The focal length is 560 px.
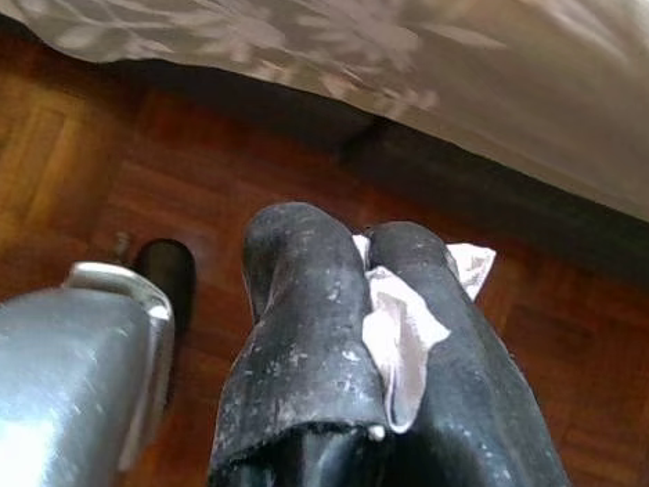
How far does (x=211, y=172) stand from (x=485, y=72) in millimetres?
420

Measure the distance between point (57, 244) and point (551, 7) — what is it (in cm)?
58.2

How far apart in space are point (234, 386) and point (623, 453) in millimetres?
967

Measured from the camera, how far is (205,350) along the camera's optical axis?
69.2 centimetres

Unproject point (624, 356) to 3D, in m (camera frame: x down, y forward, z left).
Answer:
(0.169, 0.844, -0.451)

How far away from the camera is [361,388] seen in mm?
57

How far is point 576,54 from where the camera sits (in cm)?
30.1

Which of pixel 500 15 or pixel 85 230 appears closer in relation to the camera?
pixel 500 15

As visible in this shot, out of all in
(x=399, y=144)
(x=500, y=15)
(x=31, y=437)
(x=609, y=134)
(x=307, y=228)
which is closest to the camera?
(x=307, y=228)

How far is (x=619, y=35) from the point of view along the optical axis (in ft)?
0.948

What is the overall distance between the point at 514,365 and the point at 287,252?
1.31 inches

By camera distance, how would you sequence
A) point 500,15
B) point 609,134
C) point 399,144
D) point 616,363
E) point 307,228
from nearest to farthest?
point 307,228 → point 500,15 → point 609,134 → point 399,144 → point 616,363

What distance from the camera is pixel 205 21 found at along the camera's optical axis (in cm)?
35.7

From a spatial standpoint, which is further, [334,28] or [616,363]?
[616,363]

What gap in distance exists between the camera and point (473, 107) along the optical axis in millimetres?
371

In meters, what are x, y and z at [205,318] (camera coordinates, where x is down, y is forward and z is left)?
(0.092, 0.690, 0.147)

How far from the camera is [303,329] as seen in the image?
0.202ft

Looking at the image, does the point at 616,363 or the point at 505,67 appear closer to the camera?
the point at 505,67

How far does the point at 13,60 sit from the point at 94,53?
1.025 ft

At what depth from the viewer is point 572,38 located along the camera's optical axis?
0.293 metres

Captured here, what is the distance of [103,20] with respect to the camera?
0.359 m

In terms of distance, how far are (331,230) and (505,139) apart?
34.7 cm

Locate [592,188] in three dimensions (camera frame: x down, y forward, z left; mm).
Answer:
(-43, 435, -211)
